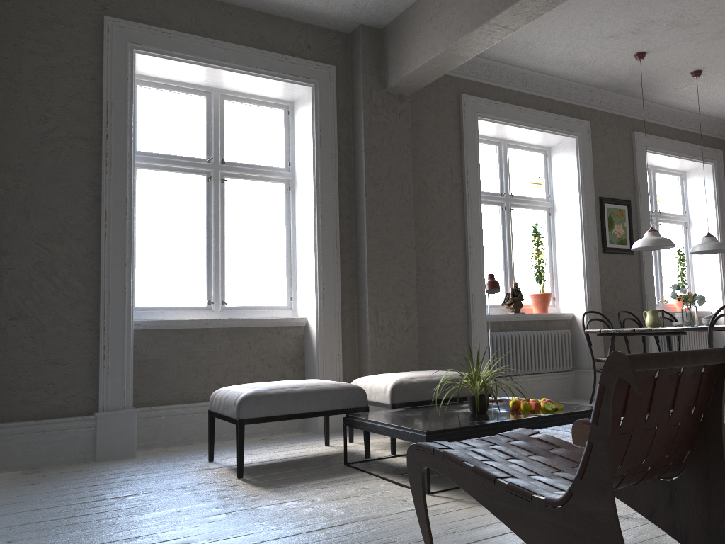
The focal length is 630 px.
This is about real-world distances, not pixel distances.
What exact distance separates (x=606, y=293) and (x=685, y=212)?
242cm

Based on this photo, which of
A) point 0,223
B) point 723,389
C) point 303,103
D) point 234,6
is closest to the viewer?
point 723,389

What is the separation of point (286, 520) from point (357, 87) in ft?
11.9

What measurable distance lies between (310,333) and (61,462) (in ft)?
6.30

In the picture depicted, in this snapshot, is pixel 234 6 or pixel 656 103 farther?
pixel 656 103

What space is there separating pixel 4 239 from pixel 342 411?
2345 mm

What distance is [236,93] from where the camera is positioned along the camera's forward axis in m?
5.15

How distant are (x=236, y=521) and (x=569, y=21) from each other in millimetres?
4613

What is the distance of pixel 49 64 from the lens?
13.5 ft

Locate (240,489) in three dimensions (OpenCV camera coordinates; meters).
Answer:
(-0.76, 1.11, 3.20)

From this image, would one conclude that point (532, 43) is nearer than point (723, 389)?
No

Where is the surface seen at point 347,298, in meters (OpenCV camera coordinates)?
(-0.34, 0.22, 5.09)

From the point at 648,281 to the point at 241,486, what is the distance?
5.44 metres

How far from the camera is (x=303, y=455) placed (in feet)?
13.1

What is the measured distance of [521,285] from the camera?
11473 millimetres

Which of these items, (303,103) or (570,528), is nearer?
(570,528)

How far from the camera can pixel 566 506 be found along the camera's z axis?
64.3 inches

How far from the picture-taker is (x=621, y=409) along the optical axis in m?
1.63

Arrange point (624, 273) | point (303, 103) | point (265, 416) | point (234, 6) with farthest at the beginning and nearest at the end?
point (624, 273)
point (303, 103)
point (234, 6)
point (265, 416)

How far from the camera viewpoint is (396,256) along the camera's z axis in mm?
5146

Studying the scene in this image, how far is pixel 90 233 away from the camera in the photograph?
414cm

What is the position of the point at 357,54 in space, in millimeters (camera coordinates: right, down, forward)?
(-263, -1801, 5203)

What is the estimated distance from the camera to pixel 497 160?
6.67 metres
